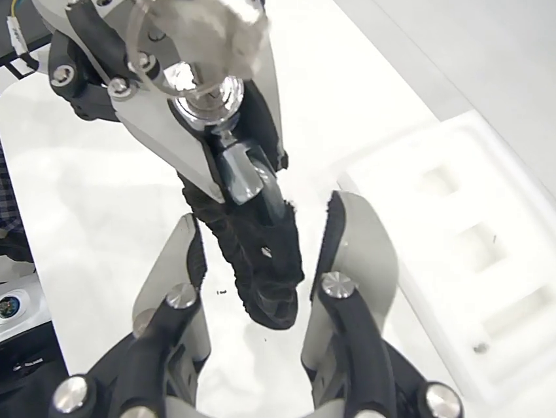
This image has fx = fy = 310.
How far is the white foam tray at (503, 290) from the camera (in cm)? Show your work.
True size ≈ 31.1 cm
Edges: (411, 134), (549, 367)
Size in pixels = √((549 - 411)² + (367 - 134)²) = 271 px
Depth = focal length · true size / size in pixels = 310 · 31.1 / 271 = 35.6 cm
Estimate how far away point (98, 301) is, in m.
0.393
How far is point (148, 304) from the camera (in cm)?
9.0
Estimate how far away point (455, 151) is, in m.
0.403
